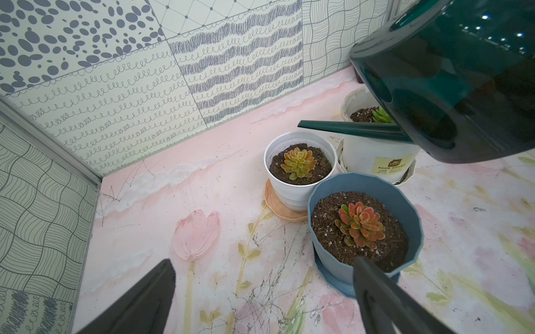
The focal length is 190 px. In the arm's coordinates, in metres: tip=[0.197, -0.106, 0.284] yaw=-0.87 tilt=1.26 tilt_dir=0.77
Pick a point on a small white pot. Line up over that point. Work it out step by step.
Small white pot: pixel (294, 195)
Spot straight below the gripper: (300, 329)
Offset right in the image ≈ 0.019 m (measured parallel to the ground, though from here the point appears left of the landing spot)
Offset up in the image ≈ 0.158 m
Image right, in the arm's axes = (cos(yaw), sin(yaw)) = (cos(-0.87), sin(-0.87)) = (0.645, -0.764)
Image up, in the arm's axes = (-sin(yaw), cos(yaw)) = (0.764, 0.645)
Move = offset right × image right + offset up × image up = 0.019 × (0.645, -0.764) + 0.158 × (0.764, 0.645) = (0.133, 0.087) m
Goal = tip + move = (0.197, -0.106) + (0.133, 0.087) = (0.330, -0.019) m
Length of the move = √(0.133² + 0.087²) = 0.159 m
Lined up to begin with (within 0.02 m)? 0.159 ≥ 0.02, so no
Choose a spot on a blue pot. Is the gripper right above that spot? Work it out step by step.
Blue pot: pixel (357, 182)
Spot straight below the gripper: (300, 329)
Offset right in the image ≈ 0.120 m
Offset up in the image ≈ 0.156 m
Image right, in the arm's axes = (cos(yaw), sin(yaw)) = (cos(-0.87), sin(-0.87)) = (0.645, -0.764)
Image up, in the arm's axes = (-sin(yaw), cos(yaw)) = (0.764, 0.645)
Move = offset right × image right + offset up × image up = 0.120 × (0.645, -0.764) + 0.156 × (0.764, 0.645) = (0.197, 0.009) m
Goal = tip + move = (0.197, -0.106) + (0.197, 0.009) = (0.394, -0.097) m
Length of the move = √(0.197² + 0.009²) = 0.197 m
Lined up (within 0.02 m)? 0.197 ≥ 0.02, so no
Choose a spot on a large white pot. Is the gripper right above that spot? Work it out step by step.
Large white pot: pixel (381, 158)
Spot straight below the gripper: (300, 329)
Offset right in the image ≈ 0.184 m
Offset up in the image ≈ 0.214 m
Image right, in the arm's axes = (cos(yaw), sin(yaw)) = (cos(-0.87), sin(-0.87)) = (0.645, -0.764)
Image up, in the arm's axes = (-sin(yaw), cos(yaw)) = (0.764, 0.645)
Move = offset right × image right + offset up × image up = 0.184 × (0.645, -0.764) + 0.214 × (0.764, 0.645) = (0.282, -0.003) m
Goal = tip + move = (0.197, -0.106) + (0.282, -0.003) = (0.479, -0.109) m
Length of the move = √(0.282² + (-0.003)²) = 0.282 m
Lined up (within 0.02 m)? 0.282 ≥ 0.02, so no
